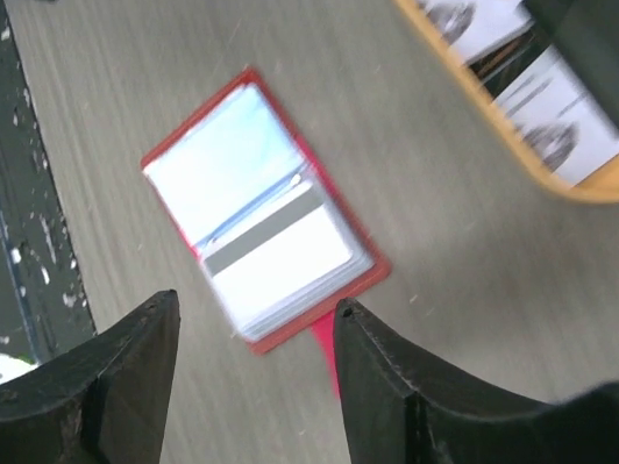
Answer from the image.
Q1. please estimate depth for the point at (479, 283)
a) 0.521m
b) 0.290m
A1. b)

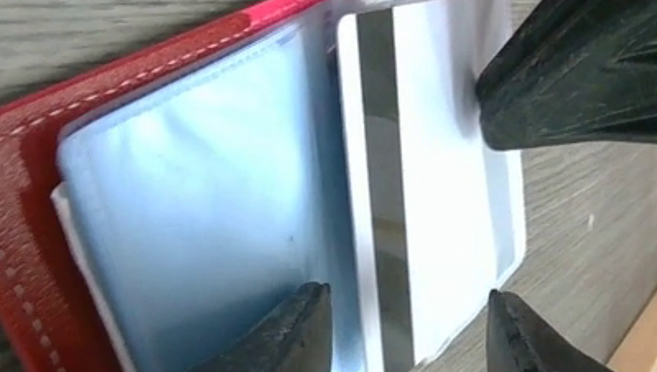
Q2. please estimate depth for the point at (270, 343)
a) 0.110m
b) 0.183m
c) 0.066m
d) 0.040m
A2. a)

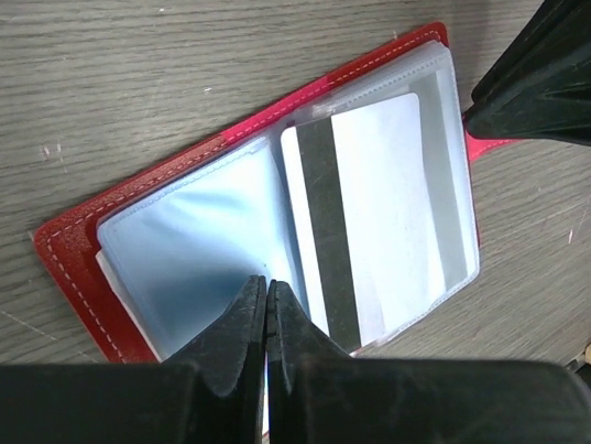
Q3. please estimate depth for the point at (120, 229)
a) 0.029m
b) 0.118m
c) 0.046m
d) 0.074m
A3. b)

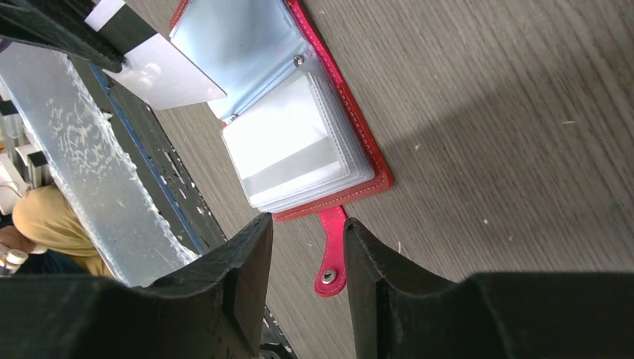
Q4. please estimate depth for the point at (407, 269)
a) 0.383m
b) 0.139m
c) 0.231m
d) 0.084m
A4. d)

